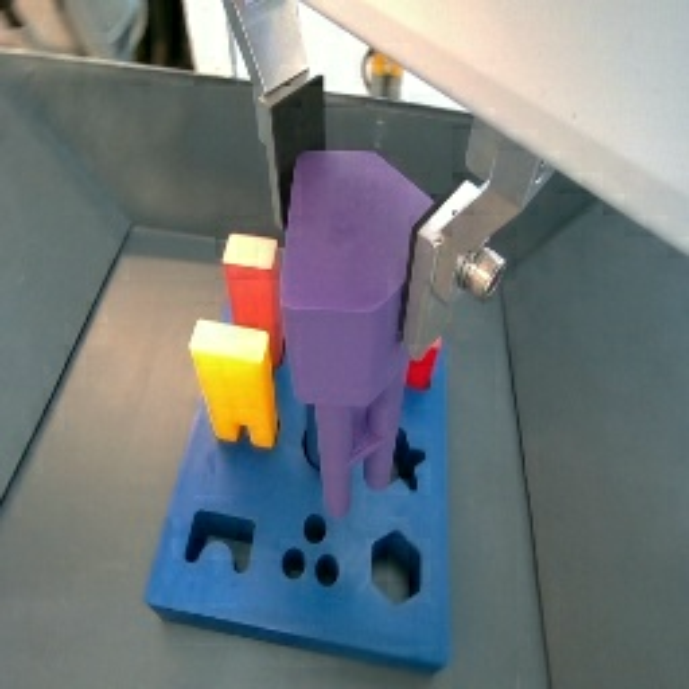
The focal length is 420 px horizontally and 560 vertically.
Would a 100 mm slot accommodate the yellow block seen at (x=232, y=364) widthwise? Yes
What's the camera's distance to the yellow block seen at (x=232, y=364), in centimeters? 29.6 cm
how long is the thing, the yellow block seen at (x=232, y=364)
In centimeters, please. 9.1 cm
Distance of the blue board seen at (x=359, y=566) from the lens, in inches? 12.9 in
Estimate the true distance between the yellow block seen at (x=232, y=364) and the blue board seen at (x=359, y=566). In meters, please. 0.154 m
